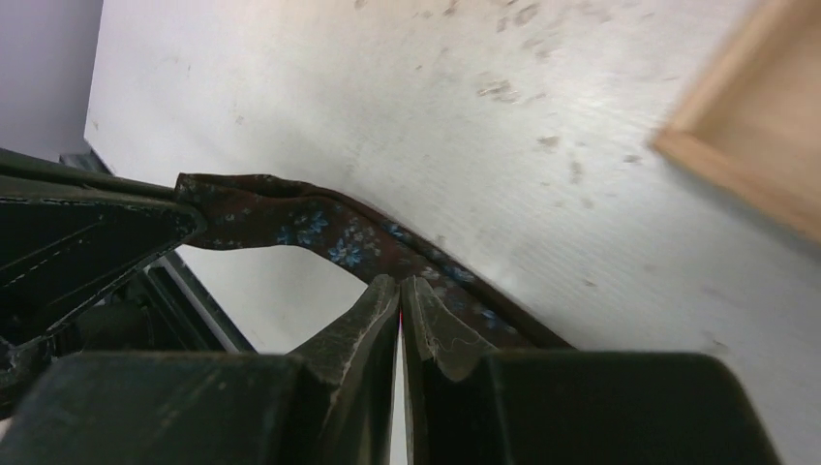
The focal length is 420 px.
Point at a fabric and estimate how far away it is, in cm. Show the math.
Position in the image: (263, 210)
Opposite edges: (175, 189), (508, 299)
Size in the image = √((508 - 175)² + (299 - 189)²) = 351 px
Physical size ≈ 15.5 cm
Depth = focal length × physical size / size in the image = 420 × 15.5 / 351 = 18.5 cm
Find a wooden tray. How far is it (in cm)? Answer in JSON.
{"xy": [740, 135], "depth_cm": 13.6}
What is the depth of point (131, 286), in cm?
39.7
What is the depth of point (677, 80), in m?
0.148
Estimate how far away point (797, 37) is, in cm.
12.7
